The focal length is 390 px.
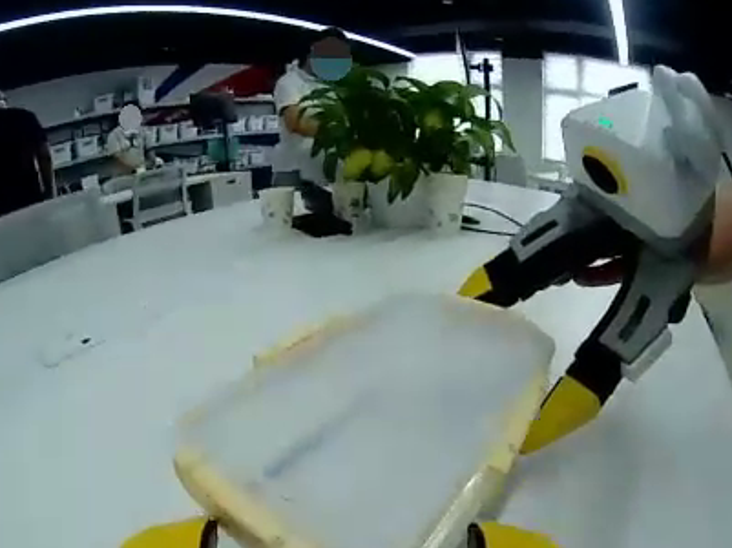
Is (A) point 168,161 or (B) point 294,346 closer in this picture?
(B) point 294,346

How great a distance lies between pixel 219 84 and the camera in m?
5.284

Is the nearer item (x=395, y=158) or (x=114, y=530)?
(x=114, y=530)

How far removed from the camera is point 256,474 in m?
0.105

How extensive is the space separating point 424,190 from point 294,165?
968 millimetres

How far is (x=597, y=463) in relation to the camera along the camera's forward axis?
0.186 meters

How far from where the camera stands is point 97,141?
4095 mm

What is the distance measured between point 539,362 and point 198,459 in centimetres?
15.2

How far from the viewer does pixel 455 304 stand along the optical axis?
222mm

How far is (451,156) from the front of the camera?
0.664 m

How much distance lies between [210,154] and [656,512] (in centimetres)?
446.3

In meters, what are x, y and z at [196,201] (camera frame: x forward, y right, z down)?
(3.039, -1.419, -0.660)

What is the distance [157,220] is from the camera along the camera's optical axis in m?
2.722

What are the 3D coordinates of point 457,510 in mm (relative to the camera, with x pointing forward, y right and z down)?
(97, 29, 69)

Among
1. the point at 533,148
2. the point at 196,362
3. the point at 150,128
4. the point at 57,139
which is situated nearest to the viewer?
the point at 196,362

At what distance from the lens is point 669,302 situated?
0.144 metres

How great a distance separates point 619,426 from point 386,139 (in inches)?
21.61

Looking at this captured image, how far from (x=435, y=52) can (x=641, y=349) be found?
22.442 feet

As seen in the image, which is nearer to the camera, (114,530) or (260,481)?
(260,481)

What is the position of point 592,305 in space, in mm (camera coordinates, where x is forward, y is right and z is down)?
(412, 276, 27)

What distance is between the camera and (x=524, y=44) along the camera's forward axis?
4.906 metres

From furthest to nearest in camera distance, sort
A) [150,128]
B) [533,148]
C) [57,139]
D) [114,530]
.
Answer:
[533,148]
[150,128]
[57,139]
[114,530]

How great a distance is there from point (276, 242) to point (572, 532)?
603 mm
